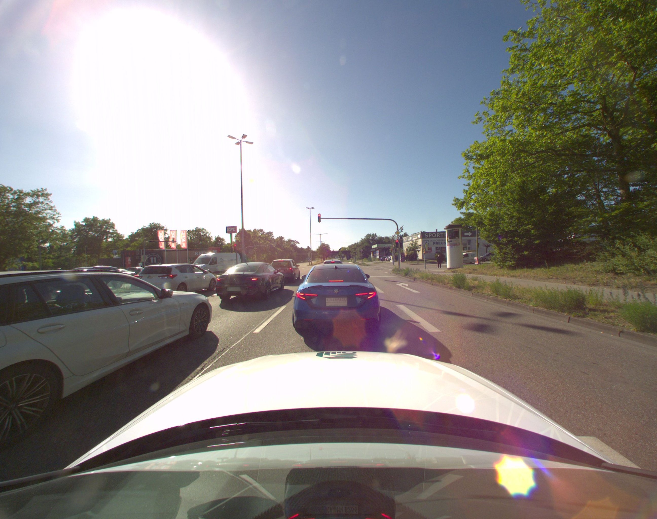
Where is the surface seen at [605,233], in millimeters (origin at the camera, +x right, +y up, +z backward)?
(11716, 1066, -10568)

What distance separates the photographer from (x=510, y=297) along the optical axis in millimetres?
8083

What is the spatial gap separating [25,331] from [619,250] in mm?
15796

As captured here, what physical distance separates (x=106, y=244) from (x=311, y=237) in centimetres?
7014

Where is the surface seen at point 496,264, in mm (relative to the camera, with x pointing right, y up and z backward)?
(10946, -417, -16421)

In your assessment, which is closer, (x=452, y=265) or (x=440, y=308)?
(x=440, y=308)

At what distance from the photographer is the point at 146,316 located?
353cm

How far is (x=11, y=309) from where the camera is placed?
221cm

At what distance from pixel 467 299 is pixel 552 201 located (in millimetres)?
8712

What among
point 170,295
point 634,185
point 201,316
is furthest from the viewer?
point 634,185

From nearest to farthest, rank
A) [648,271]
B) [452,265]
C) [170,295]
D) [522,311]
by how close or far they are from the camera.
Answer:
[170,295], [522,311], [648,271], [452,265]

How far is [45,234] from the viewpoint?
2128cm

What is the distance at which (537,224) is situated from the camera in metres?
13.0

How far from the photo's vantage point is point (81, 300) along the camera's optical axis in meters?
3.87

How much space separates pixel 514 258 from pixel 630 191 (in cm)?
538

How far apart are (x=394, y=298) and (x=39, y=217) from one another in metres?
30.8

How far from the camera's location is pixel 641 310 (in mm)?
4517

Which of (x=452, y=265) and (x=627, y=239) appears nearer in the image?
(x=627, y=239)

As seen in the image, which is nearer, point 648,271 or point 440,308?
point 440,308

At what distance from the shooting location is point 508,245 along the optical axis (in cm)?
1514

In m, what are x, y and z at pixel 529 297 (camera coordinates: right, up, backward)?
(5.61, -1.12, -7.04)

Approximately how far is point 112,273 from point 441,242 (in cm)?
5849

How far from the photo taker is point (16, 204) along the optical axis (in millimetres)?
21404
